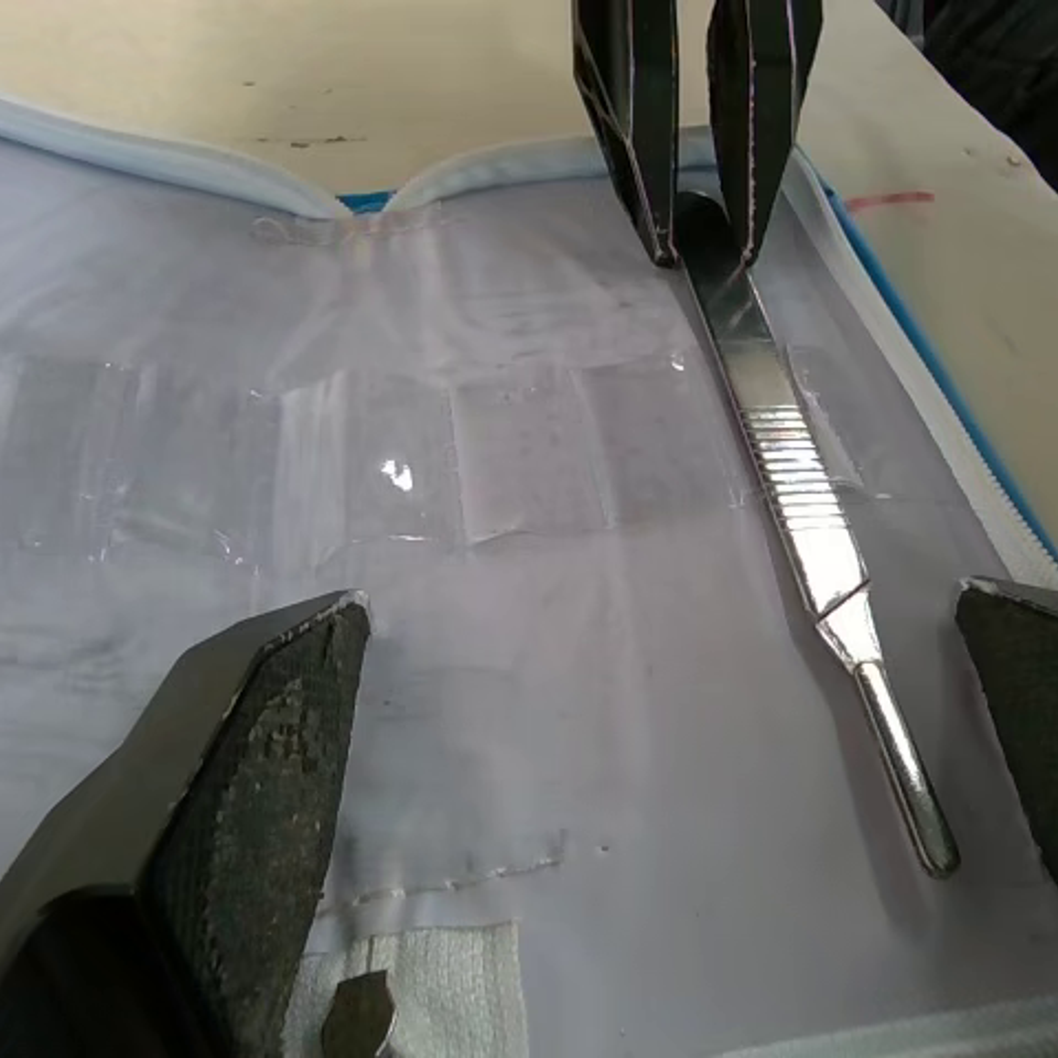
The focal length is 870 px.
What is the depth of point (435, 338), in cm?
12.8
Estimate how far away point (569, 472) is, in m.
0.111
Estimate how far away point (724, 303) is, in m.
0.134
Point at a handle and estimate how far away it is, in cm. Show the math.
Pixel: (922, 814)
Endpoints: (861, 662), (947, 875)
Span in pixels = sqrt((947 - 861)**2 + (875 - 662)**2) = 230 px
Real span ~ 2.3 cm
Depth = focal length * real span / span in pixels = 870 * 2.3 / 230 = 8.7 cm
